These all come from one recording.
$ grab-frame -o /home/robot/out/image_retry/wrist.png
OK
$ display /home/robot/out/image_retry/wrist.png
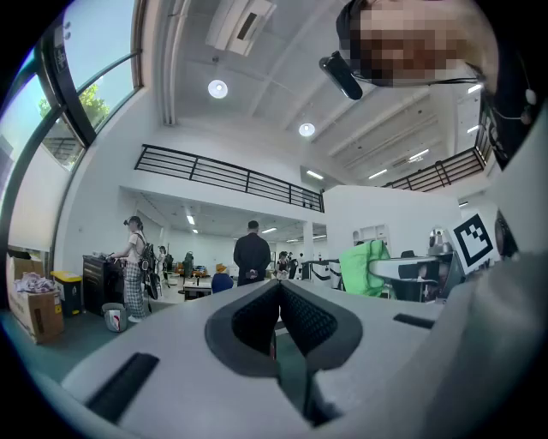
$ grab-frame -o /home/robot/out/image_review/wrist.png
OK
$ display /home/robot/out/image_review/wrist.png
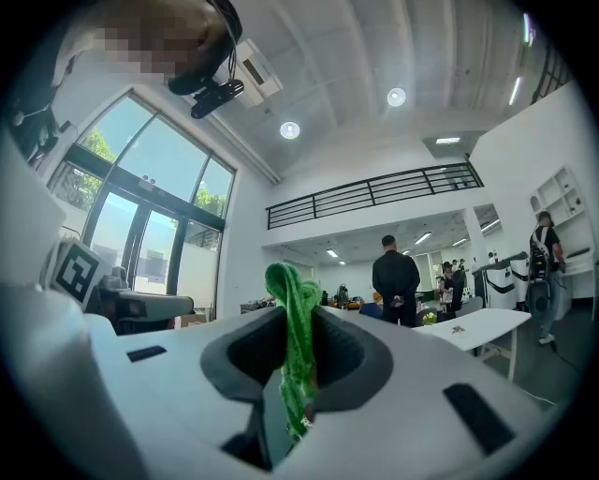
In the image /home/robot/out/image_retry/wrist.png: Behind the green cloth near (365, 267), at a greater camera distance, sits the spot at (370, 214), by three hundred one centimetres.
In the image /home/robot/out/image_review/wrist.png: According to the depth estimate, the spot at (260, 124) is three hundred thirty-two centimetres from the camera.
